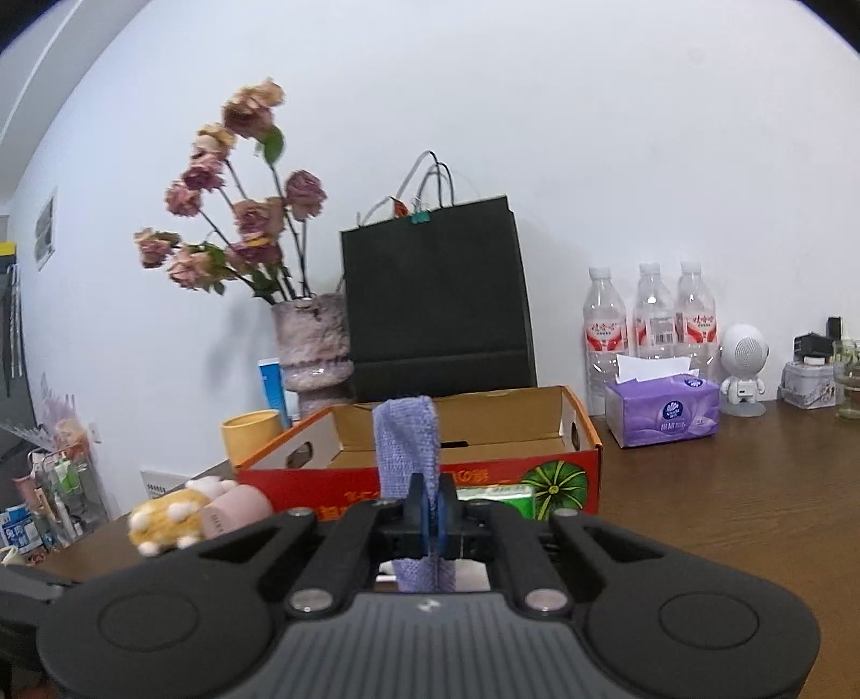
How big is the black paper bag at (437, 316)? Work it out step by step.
True size ~ 24.8 cm
Endpoints: (426, 212), (446, 394)
Apparent size = sqrt((446 - 426)**2 + (394 - 212)**2) = 183 px
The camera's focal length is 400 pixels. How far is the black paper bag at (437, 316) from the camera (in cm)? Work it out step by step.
Distance from the camera = focal length * true size / apparent size = 400 * 24.8 / 183 = 54.2 cm
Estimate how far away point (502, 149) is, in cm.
54.7
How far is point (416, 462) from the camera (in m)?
0.13
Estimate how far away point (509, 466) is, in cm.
29.1
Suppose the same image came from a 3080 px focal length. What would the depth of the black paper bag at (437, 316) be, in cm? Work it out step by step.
Distance from the camera = focal length * true size / apparent size = 3080 * 24.8 / 183 = 417.4 cm
